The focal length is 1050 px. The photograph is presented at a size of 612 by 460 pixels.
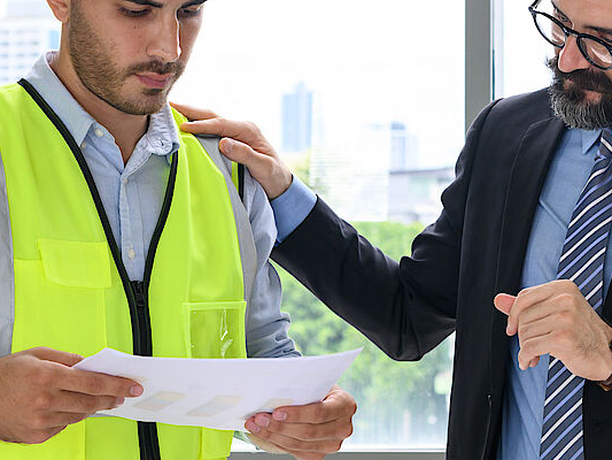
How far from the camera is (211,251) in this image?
1.68m

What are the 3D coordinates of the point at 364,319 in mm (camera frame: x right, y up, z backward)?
(115, -172, -2064)

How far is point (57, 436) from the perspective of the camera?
1.55 meters

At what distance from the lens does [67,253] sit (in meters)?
1.54

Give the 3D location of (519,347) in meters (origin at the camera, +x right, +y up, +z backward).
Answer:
(0.35, -0.19, -1.74)

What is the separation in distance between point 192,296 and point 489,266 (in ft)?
1.83

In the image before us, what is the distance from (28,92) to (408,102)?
1.13 meters

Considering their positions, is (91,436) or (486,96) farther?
(486,96)

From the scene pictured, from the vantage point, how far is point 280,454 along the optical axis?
2560mm

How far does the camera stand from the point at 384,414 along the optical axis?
8.48 ft

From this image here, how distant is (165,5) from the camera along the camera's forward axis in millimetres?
1609

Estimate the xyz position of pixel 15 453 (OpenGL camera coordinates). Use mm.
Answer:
(-406, -311, -1533)

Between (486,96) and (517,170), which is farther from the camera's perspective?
(486,96)

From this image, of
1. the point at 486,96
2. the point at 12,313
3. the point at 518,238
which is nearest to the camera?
the point at 12,313

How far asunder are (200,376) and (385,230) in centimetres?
126

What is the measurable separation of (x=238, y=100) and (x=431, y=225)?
0.71 m

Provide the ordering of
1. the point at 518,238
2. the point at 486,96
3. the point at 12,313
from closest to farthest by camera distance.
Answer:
1. the point at 12,313
2. the point at 518,238
3. the point at 486,96

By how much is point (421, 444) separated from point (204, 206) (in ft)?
3.69

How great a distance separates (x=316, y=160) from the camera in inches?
101

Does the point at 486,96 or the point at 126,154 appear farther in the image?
the point at 486,96

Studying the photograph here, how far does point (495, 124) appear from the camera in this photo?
2.02 metres

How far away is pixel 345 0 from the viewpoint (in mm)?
2537

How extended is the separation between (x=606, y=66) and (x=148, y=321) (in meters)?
0.86
